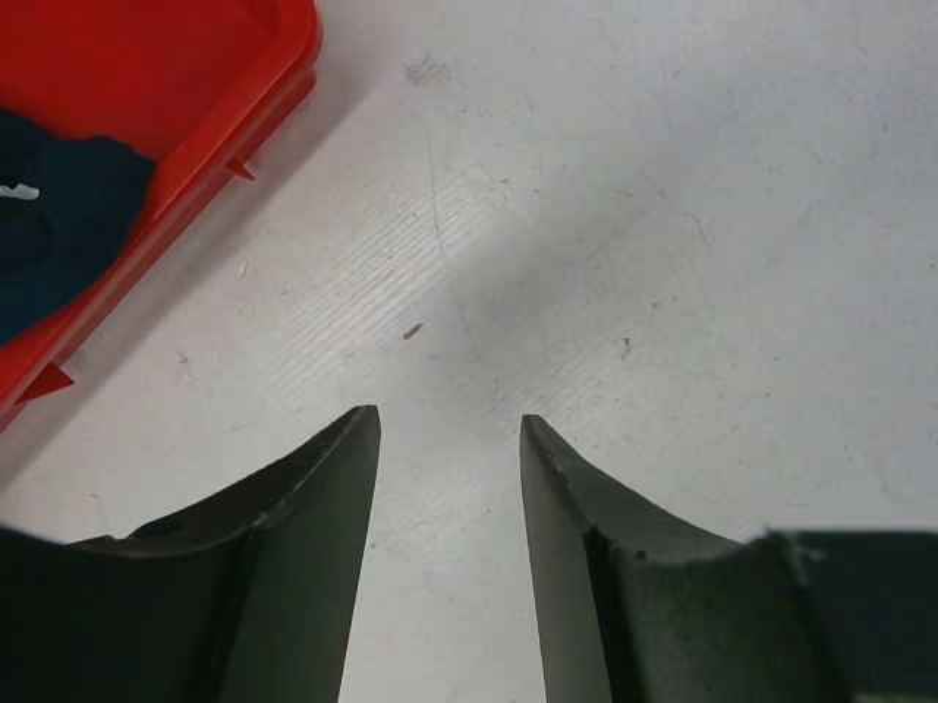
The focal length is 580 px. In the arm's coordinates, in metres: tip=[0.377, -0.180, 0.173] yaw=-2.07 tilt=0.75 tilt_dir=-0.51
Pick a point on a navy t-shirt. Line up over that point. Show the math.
Navy t-shirt: at (59, 220)
Where the gripper would land: (459, 350)
Gap right in the picture ≈ -0.137 m
Gap up in the picture ≈ 0.059 m
Picture right, in the arm's axes = (cos(yaw), sin(yaw)) = (cos(-2.07), sin(-2.07)) = (-0.479, -0.878)
Picture up, in the arm's axes = (-sin(yaw), cos(yaw)) = (0.878, -0.479)
Move = gap right × picture right + gap up × picture up = -0.137 × (-0.479, -0.878) + 0.059 × (0.878, -0.479) = (0.117, 0.092) m
Goal = tip + move = (0.377, -0.180) + (0.117, 0.092) = (0.494, -0.088) m
Length of the move = √(0.117² + 0.092²) = 0.149 m
Lined up before the move (within 0.02 m)? 0.149 ≥ 0.02, so no
